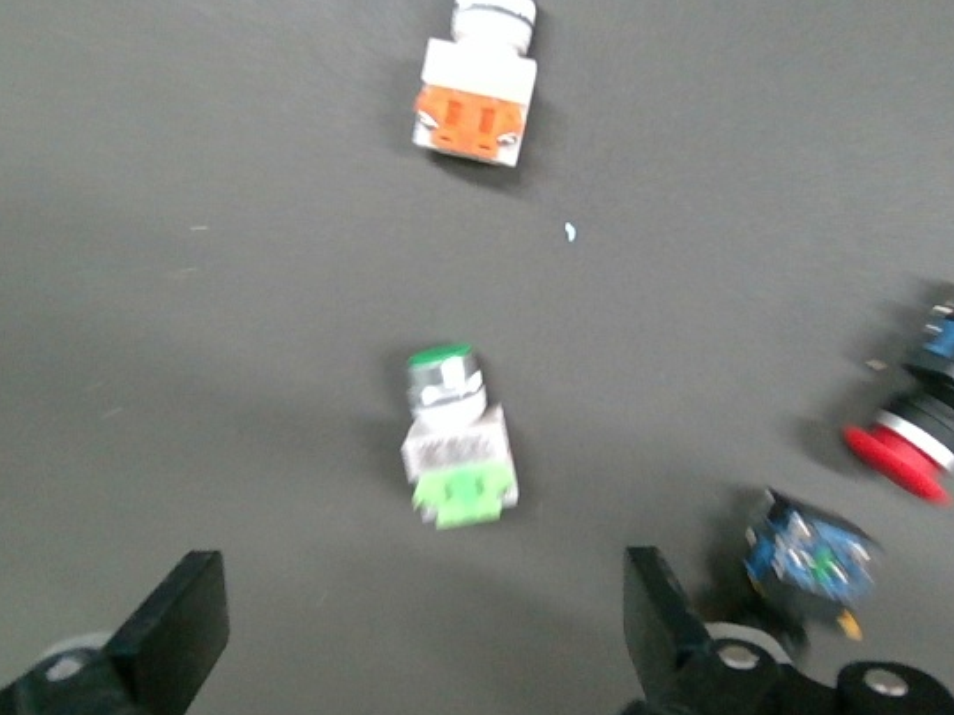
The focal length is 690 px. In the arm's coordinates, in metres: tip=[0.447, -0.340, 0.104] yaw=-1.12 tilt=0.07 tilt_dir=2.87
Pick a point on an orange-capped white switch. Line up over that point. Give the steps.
Orange-capped white switch: pixel (477, 76)
Where the gripper would land: (453, 472)
Gap right in the picture ≈ 0.012 m
Gap up in the picture ≈ 0.139 m
Picture right, in the arm's axes = (cos(yaw), sin(yaw)) = (cos(-1.12), sin(-1.12)) = (0.436, -0.900)
Picture up, in the arm's axes = (-sin(yaw), cos(yaw)) = (0.900, 0.436)
Move = gap right · picture right + gap up · picture up = 0.012 · (0.436, -0.900) + 0.139 · (0.900, 0.436) = (0.130, 0.050) m
New position = tip + move = (0.447, -0.340) + (0.130, 0.050) = (0.577, -0.290) m
Distance to move = √(0.130² + 0.050²) = 0.139 m
Lined up before the move (within 0.02 m)? 0.139 ≥ 0.02, so no
